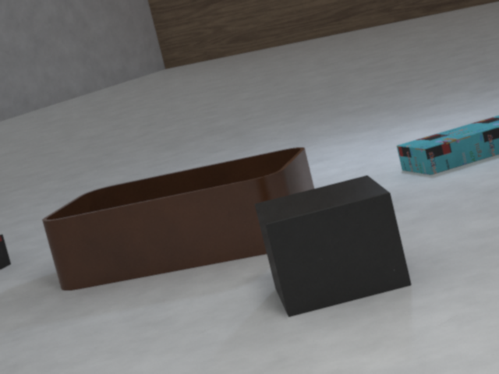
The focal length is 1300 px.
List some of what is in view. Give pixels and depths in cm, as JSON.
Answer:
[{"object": "box", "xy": [333, 245], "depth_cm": 119.6}]

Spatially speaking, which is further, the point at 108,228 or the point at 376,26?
the point at 376,26

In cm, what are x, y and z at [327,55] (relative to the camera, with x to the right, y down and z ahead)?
(25.8, -43.7, 431.9)

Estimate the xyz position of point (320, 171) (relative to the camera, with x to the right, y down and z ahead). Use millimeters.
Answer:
(108, -25, 1994)

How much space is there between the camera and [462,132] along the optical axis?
5.841 feet

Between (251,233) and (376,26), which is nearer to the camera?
(251,233)

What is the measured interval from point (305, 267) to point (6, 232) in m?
1.063

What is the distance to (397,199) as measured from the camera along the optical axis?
162.9 cm

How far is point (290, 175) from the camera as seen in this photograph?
1.527 meters

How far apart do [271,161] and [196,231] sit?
202 mm

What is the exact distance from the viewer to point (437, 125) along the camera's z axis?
216.0 cm

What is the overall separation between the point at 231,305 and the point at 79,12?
437.2cm

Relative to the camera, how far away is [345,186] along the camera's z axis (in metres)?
1.277

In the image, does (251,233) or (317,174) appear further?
(317,174)

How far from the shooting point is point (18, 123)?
15.554ft

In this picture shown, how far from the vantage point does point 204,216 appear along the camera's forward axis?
1504 millimetres

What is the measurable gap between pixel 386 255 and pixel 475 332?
192 mm

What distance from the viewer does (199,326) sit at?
49.23 inches
